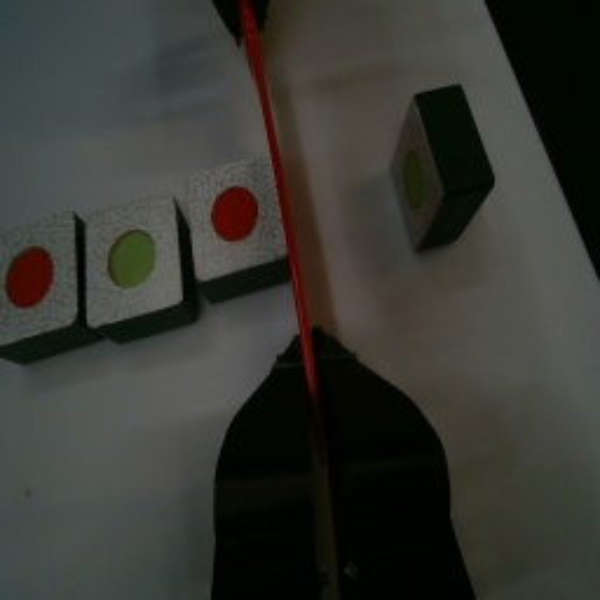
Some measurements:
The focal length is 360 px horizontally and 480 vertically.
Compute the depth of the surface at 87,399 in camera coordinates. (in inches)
5.8 inches from the camera.
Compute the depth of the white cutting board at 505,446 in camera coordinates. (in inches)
5.6 inches from the camera.
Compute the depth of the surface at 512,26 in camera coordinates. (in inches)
7.3 inches from the camera.
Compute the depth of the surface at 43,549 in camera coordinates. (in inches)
5.3 inches from the camera.
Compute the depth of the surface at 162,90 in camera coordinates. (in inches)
7.1 inches from the camera.
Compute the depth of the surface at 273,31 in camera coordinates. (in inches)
7.6 inches from the camera.
